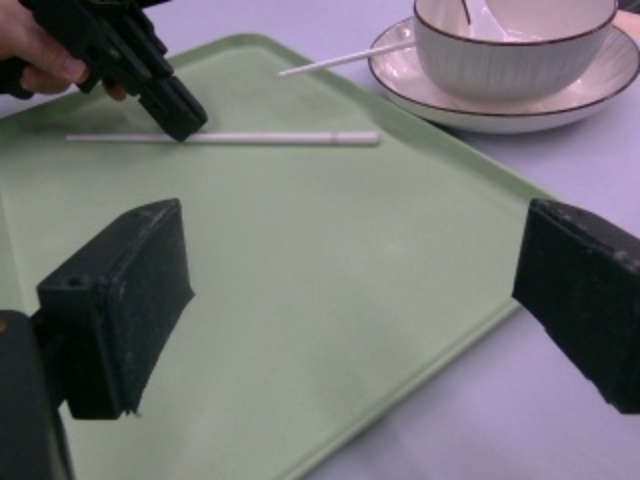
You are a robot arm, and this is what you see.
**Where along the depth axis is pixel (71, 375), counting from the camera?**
Depth: 7.3 centimeters.

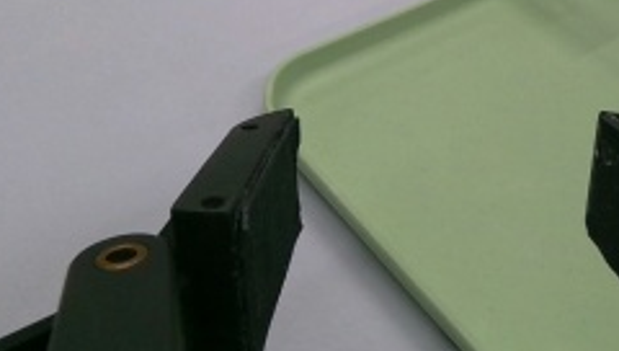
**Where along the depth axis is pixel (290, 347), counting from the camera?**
Depth: 18.1 centimeters.

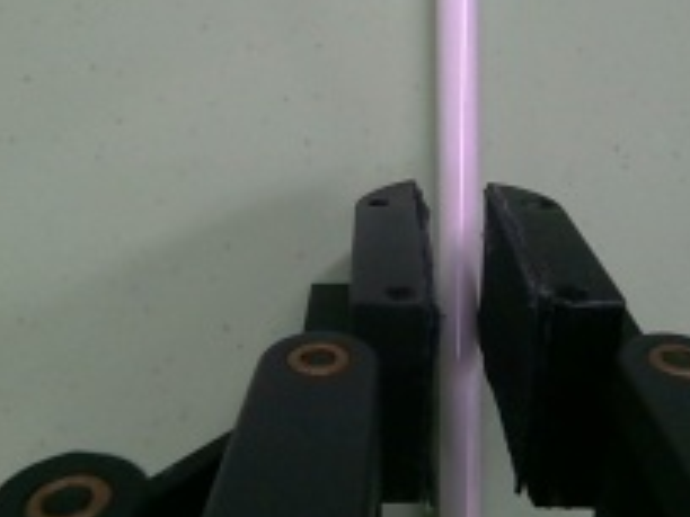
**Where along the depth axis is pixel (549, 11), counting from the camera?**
Depth: 13.3 centimeters.

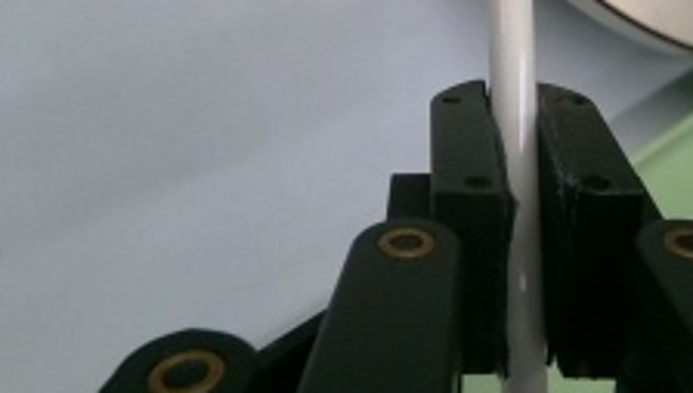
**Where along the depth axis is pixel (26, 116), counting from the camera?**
Depth: 16.1 centimeters.

